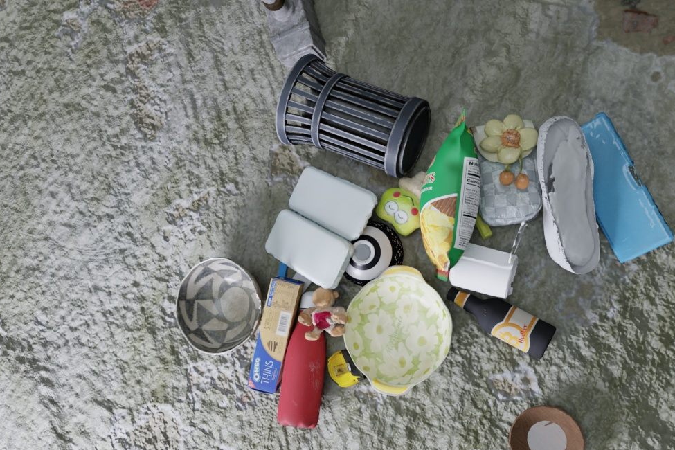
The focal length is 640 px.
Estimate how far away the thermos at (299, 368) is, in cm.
113.6
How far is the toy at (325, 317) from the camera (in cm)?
109.7
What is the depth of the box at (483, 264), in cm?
102.8
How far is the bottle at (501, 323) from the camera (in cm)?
104.6
